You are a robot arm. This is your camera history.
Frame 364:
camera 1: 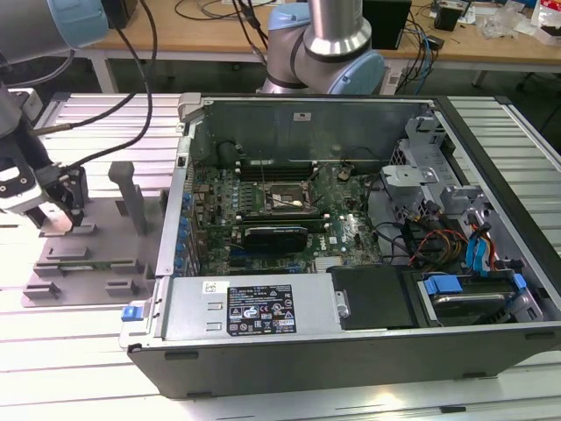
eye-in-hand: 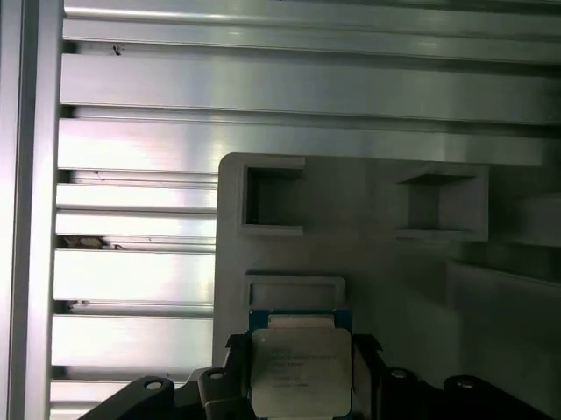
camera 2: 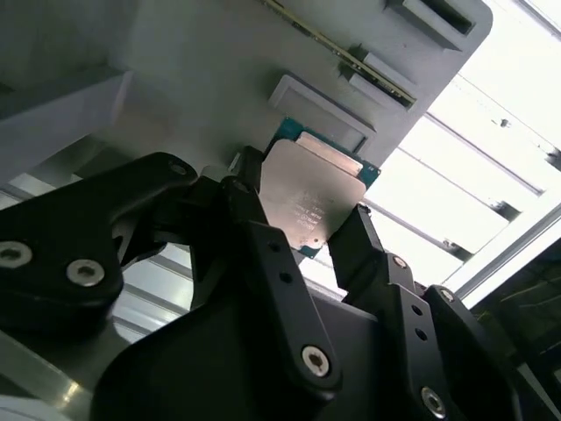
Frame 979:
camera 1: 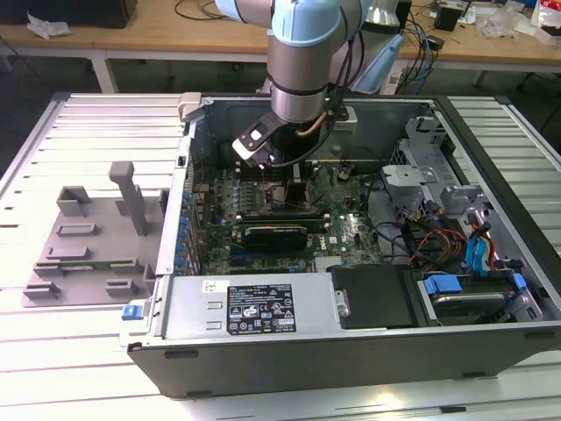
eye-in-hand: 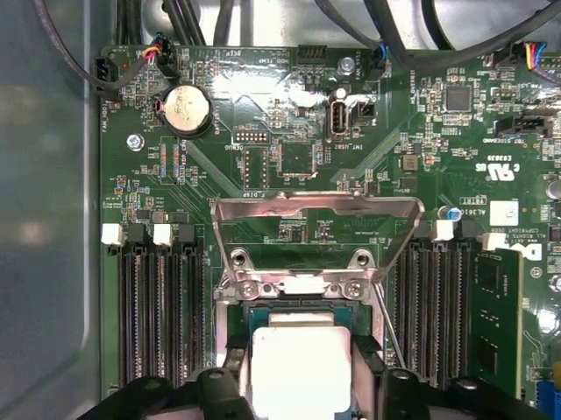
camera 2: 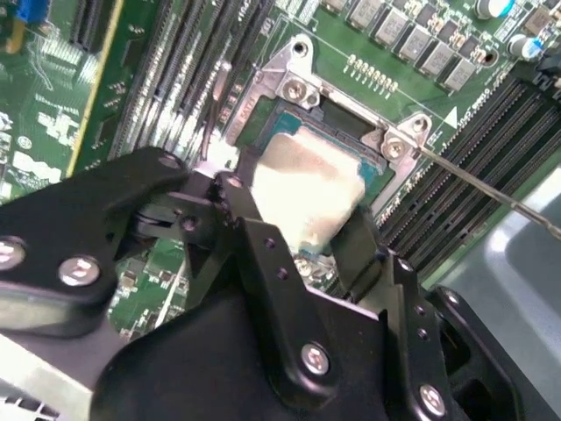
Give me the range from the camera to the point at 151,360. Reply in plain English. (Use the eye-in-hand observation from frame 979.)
Looking through the camera, the point at 151,360 is about 15.6 centimetres away.
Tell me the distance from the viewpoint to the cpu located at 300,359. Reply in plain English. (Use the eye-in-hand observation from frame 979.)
Looking through the camera, the cpu located at 300,359 is about 14.1 centimetres away.
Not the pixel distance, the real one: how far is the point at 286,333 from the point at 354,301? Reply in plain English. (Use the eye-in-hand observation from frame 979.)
The point at 286,333 and the point at 354,301 sit about 3.4 centimetres from each other.
